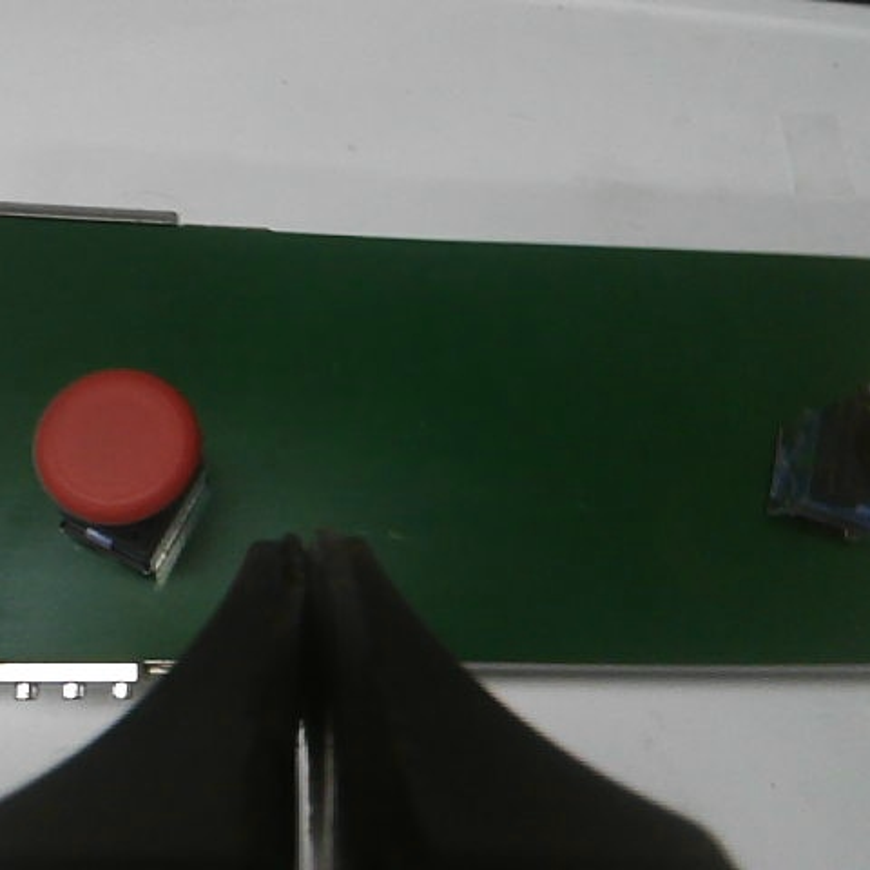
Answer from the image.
### Does the red button measure less than 3 inches from side to side?
Yes.

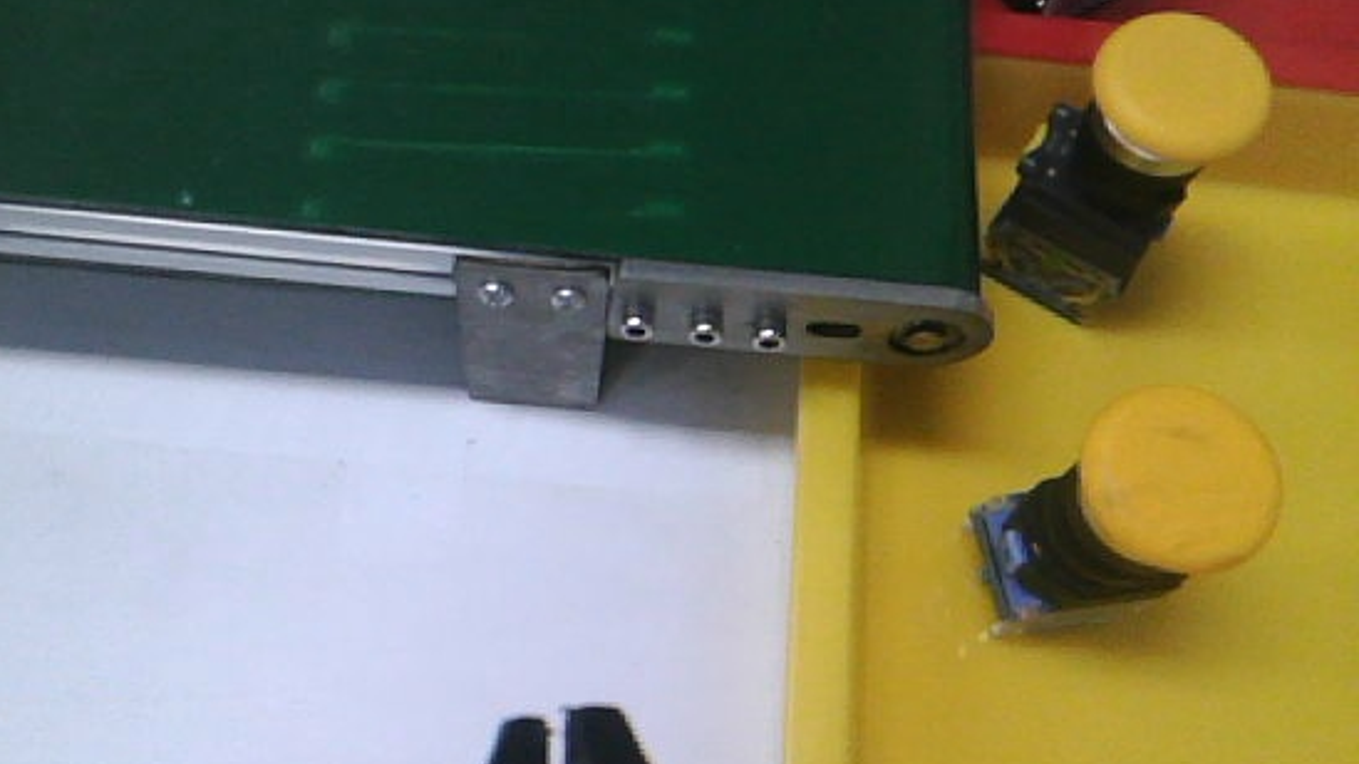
### Does the yellow button near (1179, 479) measure less than 0.8 inches from side to side?
No.

